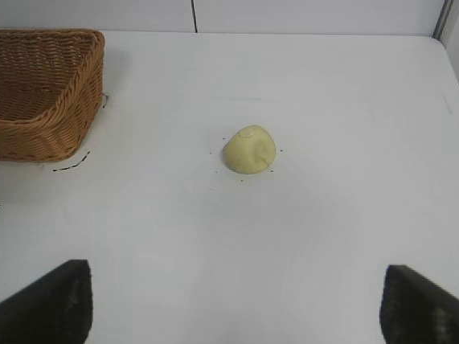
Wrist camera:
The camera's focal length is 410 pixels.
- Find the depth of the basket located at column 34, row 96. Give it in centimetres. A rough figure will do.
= 59
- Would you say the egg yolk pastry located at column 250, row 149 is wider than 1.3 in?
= yes
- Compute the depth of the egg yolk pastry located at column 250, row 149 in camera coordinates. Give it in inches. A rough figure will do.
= 19
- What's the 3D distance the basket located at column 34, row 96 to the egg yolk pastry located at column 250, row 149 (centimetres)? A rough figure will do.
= 34
